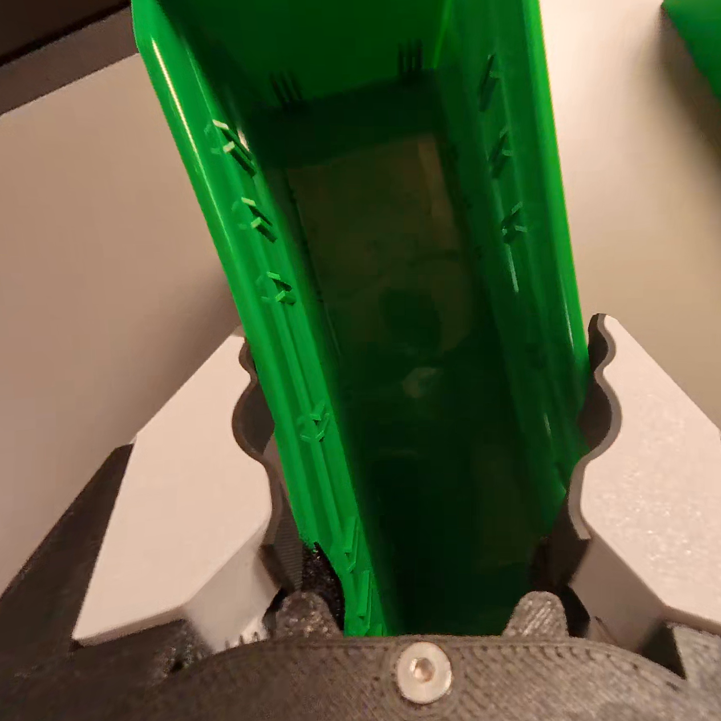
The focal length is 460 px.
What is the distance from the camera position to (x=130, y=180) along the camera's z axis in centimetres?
34.5

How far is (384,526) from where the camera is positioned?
0.705 ft

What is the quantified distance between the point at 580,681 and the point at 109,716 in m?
0.051

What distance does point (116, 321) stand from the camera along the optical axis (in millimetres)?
347

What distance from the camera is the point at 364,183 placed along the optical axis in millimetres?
208

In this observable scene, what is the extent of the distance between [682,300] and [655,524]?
13.32 inches

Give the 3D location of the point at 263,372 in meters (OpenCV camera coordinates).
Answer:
(-0.024, 0.004, 0.126)

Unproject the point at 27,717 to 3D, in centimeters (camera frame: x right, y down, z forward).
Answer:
(-3.6, 3.9, 5.6)

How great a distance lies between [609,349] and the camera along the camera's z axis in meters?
0.105

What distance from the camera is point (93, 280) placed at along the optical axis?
0.348m

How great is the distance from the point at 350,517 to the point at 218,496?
9.2cm

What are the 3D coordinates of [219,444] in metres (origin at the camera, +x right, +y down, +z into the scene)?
(-0.025, 0.016, 0.090)

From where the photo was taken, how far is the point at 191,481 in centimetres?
8.3

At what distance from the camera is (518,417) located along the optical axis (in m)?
0.195

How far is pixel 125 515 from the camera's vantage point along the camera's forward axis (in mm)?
78
